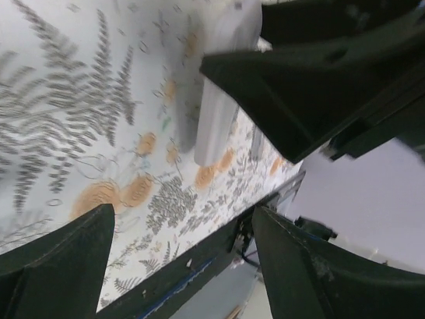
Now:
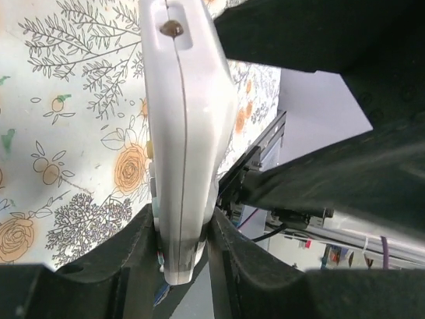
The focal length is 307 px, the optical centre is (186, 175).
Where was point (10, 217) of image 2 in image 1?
[144, 175]
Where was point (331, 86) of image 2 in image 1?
[351, 162]
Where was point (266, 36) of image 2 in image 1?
moved
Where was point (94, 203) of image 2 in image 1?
[181, 187]
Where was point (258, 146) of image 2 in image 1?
[278, 192]
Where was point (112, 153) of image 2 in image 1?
hidden
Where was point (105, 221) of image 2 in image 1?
[180, 204]
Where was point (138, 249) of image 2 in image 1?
on the gripper
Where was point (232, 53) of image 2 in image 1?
moved
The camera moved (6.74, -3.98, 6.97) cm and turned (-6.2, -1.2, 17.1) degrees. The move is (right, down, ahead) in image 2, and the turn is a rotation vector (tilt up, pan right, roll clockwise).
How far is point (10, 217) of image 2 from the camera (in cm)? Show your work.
Same point in image 1: (144, 175)
Lens distortion: small
Corrected for the turn = (144, 175) rotated by (6.2, 1.2, -17.1) degrees = (147, 154)
Parallax in x = 147 - 10 = 137 px
Pixels from centre = 147 - 186 = -39 px
Depth = (focal length * move right - pixels from centre * move ahead) / parallax = (307 * 6.74 - (-39) * 6.97) / 137 = (2069.18 - (-271.83)) / 137 = 2341.01 / 137 = 17.1 cm
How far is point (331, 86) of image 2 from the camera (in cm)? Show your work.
Same point in image 1: (351, 162)
Lens distortion: small
Corrected for the turn = (351, 162) rotated by (6.2, 1.2, -17.1) degrees = (346, 78)
Parallax in x = 346 - 331 = 15 px
Pixels from centre = 346 - 186 = 160 px
Depth = (focal length * move right - pixels from centre * move ahead) / parallax = (307 * 6.74 - 160 * 6.97) / 15 = (2069.18 - 1115.2) / 15 = 953.98 / 15 = 63.6 cm
